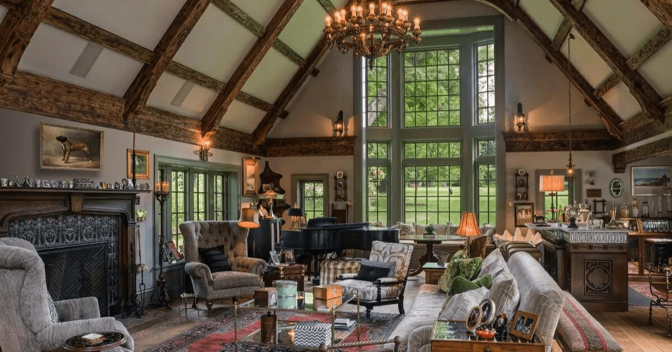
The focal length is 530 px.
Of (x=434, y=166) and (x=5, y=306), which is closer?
(x=5, y=306)

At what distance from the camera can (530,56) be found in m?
11.1

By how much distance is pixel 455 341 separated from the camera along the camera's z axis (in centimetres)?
325

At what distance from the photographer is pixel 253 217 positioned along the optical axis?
635cm

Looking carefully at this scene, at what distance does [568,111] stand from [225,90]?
6.96 metres

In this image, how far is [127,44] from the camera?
6.70 m

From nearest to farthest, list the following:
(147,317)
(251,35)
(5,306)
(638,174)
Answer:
1. (5,306)
2. (147,317)
3. (251,35)
4. (638,174)

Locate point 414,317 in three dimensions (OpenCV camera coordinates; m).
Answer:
(0.69, 1.25, 4.72)

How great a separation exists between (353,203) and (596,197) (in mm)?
5058

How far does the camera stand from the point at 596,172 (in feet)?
36.0

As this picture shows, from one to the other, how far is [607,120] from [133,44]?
8561mm

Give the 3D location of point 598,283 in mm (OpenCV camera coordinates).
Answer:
(3405, 1396, 6902)

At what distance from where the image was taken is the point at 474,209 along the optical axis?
38.7 ft

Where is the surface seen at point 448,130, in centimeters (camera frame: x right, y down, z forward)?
(255, -104, 1211)

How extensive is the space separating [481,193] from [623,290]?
511cm

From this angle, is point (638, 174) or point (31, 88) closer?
point (31, 88)

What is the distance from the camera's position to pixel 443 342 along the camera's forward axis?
3260 millimetres

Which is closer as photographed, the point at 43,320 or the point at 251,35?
the point at 43,320

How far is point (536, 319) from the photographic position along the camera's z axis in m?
3.19

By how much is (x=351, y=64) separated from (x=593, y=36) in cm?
540

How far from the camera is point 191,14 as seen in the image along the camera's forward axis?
695cm

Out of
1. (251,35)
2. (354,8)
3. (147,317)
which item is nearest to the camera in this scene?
(354,8)

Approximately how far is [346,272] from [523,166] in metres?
5.24
